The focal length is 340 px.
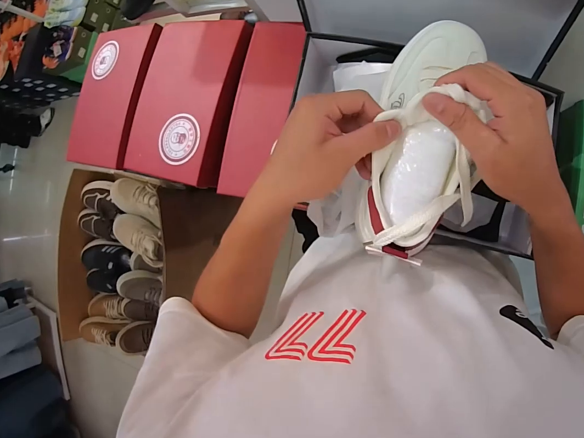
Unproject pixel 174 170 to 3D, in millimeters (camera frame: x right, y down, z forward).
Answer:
(-226, -93, 616)

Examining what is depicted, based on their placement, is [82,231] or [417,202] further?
[82,231]

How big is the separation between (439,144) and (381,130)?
5.0 centimetres

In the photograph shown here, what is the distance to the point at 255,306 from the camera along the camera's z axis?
0.357 meters

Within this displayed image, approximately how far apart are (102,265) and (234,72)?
972mm

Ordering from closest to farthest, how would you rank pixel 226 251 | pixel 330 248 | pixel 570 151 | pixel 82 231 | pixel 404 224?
pixel 404 224, pixel 226 251, pixel 330 248, pixel 570 151, pixel 82 231

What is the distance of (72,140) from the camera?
68.7 centimetres

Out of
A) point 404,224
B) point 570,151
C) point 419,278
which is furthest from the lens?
point 570,151

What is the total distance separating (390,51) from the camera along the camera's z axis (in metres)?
0.360

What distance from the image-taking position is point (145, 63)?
62.6 cm

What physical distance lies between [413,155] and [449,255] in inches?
5.35

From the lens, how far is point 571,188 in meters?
0.505

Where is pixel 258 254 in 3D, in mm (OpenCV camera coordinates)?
(-33, 34, 323)

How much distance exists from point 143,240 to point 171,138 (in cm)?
46.1

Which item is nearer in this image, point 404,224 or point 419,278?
point 404,224

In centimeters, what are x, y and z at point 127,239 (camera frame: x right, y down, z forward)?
(-53.1, 5.7, 99.6)

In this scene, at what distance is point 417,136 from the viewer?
263 mm

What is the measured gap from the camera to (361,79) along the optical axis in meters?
0.376

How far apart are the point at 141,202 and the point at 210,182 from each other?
0.481m

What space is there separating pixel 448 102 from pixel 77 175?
118.4cm

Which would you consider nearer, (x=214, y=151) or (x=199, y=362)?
(x=199, y=362)

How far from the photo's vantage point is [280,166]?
0.279 metres

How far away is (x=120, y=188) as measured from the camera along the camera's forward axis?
1.014m
